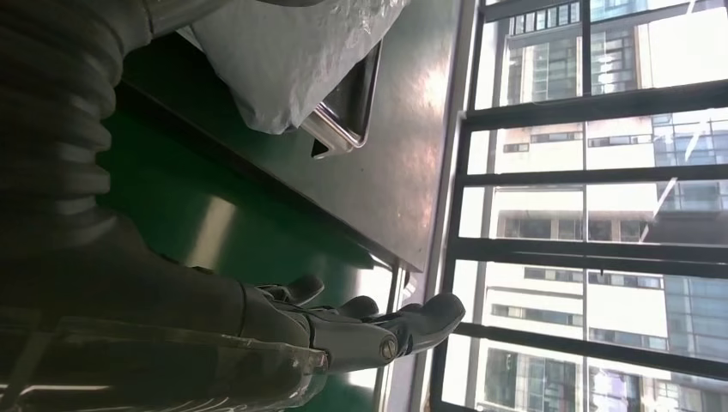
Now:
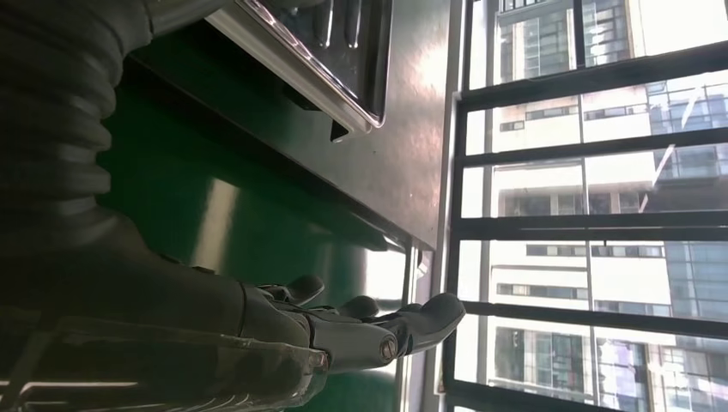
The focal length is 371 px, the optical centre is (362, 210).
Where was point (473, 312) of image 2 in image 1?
[465, 333]
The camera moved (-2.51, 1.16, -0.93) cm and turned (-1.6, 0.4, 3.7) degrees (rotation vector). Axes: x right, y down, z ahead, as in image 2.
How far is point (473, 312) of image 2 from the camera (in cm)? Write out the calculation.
In image 1: (465, 333)
Lens distortion: small
With the camera's turn undone = (465, 333) rotated by (1.6, -0.4, -3.7) degrees = (469, 315)
Parallax in x = 469 - 473 = -4 px, too small to triangulate
Depth by eye ≈ 234.0 cm
